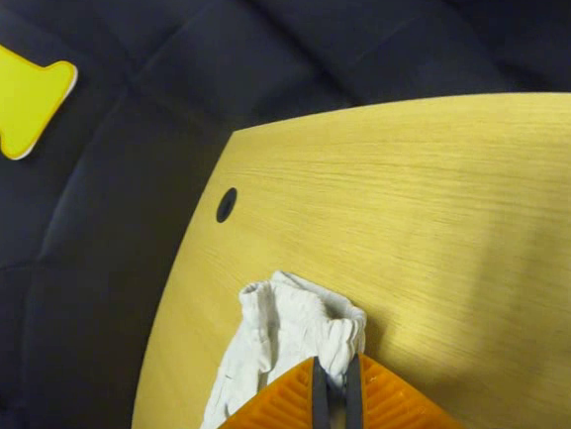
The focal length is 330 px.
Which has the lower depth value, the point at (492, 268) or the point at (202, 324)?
point at (492, 268)
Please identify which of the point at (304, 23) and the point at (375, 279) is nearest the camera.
point at (375, 279)
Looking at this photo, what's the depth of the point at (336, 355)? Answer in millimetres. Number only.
128
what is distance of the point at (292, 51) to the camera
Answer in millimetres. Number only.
626
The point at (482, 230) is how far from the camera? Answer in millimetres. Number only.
158
